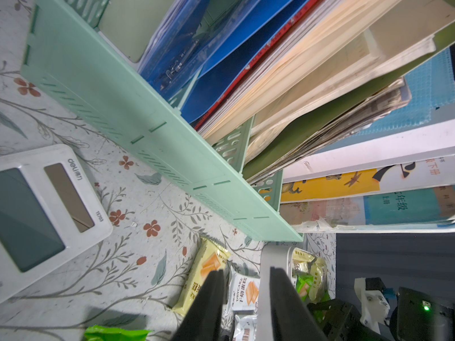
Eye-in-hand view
hand move to the calculator located at (31, 212) = left by 14.1 cm, up by 0.7 cm and forward by 3.9 cm
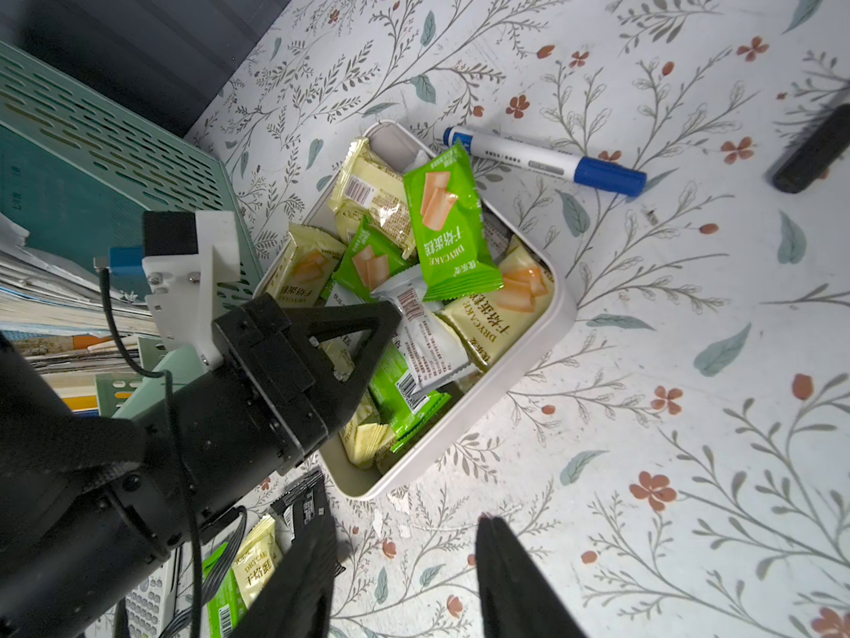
hand move to the blue-capped marker located at (544, 160) = right by 8.6 cm, up by 6.9 cm and forward by 20.1 cm
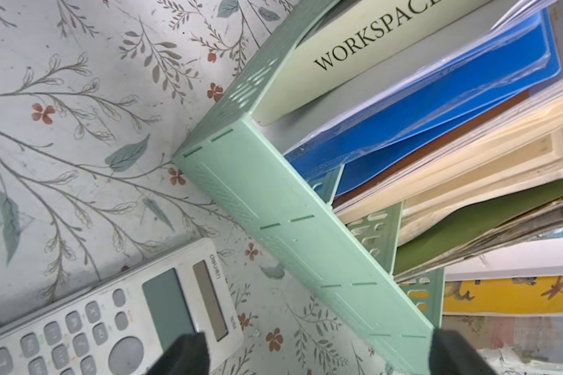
hand move to the white calculator located at (28, 353) = left by 13.6 cm, down by 6.9 cm and forward by 4.7 cm
